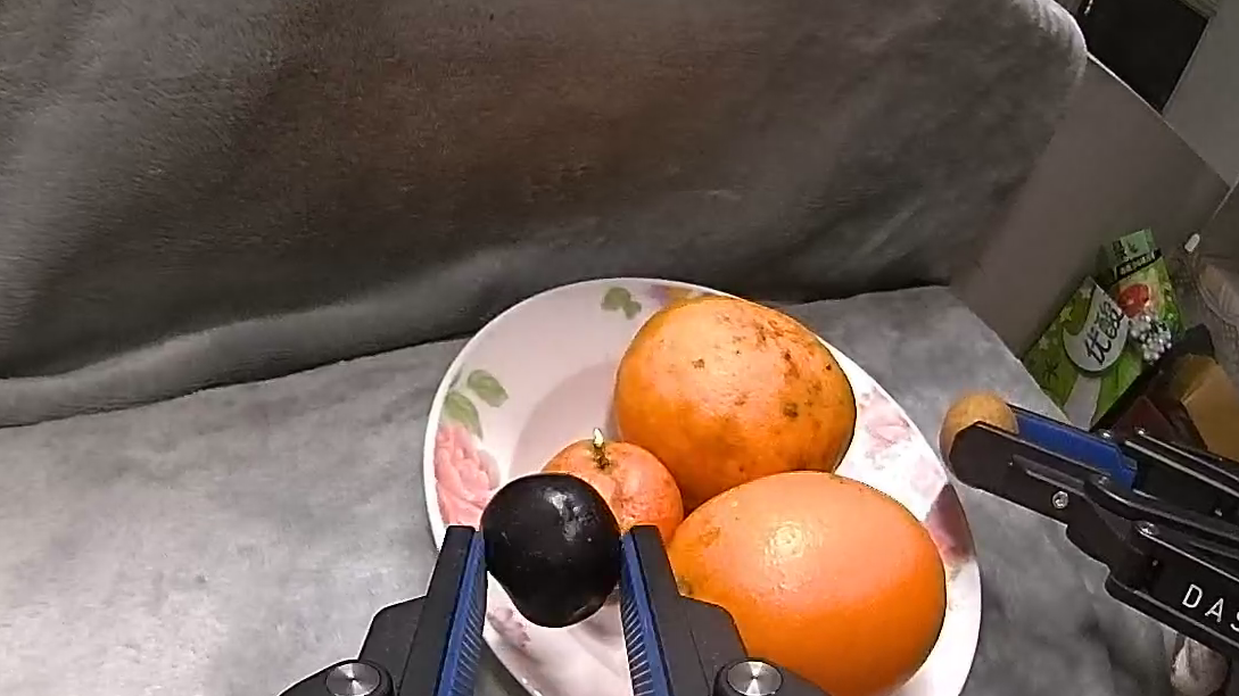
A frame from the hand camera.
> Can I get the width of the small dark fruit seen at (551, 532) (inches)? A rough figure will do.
That'd be about 1 inch.
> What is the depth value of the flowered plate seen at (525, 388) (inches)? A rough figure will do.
That's 8 inches.
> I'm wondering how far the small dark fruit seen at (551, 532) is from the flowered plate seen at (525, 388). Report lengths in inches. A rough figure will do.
approx 4 inches
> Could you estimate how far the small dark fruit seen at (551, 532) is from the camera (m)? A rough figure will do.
Roughly 0.11 metres.
